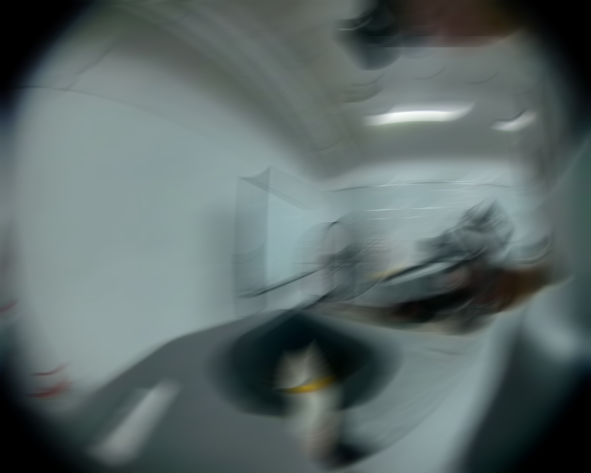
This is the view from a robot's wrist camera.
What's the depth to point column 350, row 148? 2.54 m
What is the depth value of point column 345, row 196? 2.61 m
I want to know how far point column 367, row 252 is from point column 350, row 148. 2.49 m
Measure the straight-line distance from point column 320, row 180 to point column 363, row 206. 0.98 m
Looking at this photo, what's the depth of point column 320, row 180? 2.68 m
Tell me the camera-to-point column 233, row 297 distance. 1.07 m
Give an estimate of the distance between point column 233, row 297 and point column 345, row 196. 2.53 m
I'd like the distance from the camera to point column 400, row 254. 2.09 m
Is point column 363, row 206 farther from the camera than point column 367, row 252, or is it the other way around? point column 363, row 206
